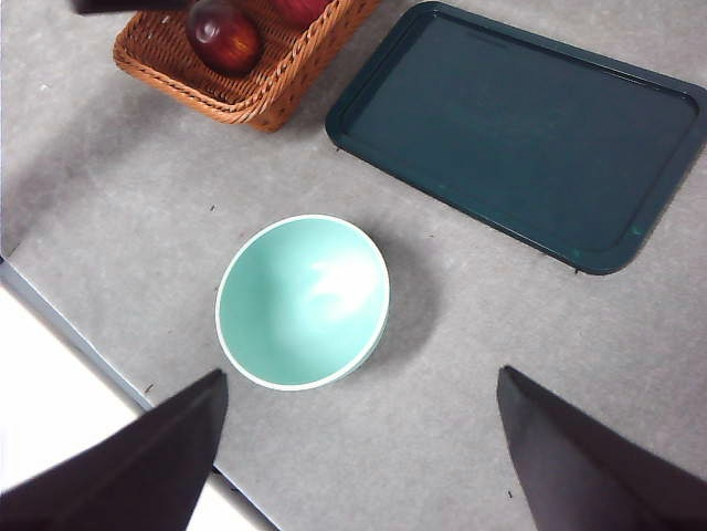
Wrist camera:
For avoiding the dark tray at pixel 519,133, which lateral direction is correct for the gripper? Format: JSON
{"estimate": "left"}
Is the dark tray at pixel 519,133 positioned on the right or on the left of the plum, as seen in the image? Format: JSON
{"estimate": "right"}
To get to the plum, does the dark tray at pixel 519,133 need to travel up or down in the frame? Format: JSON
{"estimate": "up"}
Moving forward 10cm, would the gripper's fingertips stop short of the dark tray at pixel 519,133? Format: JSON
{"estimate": true}
